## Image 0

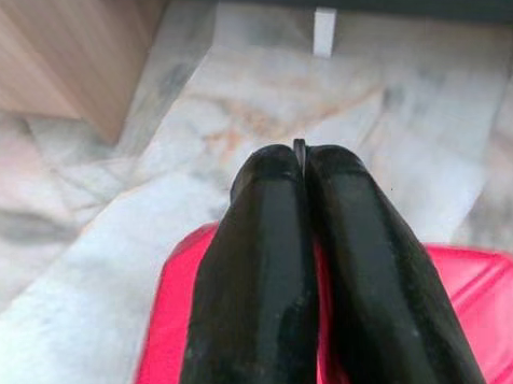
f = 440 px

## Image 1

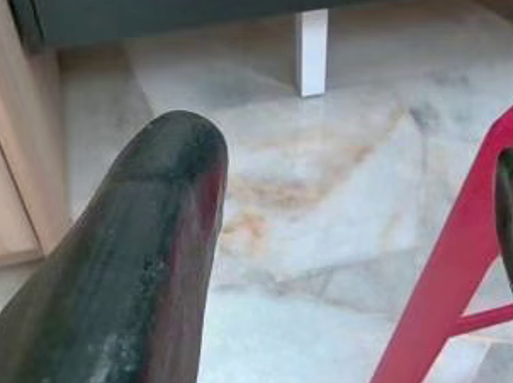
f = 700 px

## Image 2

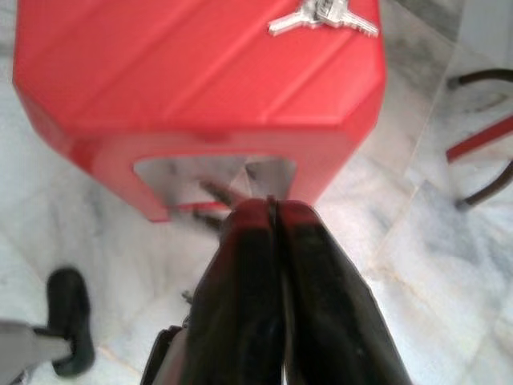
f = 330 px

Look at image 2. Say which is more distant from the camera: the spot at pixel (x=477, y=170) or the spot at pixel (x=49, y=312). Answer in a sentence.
The spot at pixel (x=477, y=170) is farther.

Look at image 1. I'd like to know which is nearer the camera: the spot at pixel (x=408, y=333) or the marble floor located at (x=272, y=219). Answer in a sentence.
It looks like the spot at pixel (x=408, y=333) is nearer.

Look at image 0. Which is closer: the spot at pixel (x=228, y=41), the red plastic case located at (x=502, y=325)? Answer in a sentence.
The red plastic case located at (x=502, y=325) is closest.

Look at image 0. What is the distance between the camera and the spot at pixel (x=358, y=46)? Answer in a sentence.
The spot at pixel (x=358, y=46) sits about 874 millimeters away.

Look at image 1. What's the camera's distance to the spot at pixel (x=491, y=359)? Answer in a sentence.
I'd estimate 743 millimeters.

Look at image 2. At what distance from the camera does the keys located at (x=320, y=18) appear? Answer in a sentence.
I'd estimate 226 millimeters.

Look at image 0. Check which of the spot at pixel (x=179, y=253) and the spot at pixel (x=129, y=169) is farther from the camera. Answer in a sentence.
That's the spot at pixel (x=129, y=169).

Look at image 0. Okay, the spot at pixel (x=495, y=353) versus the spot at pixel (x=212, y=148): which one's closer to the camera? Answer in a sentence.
The nearer one is the spot at pixel (x=495, y=353).

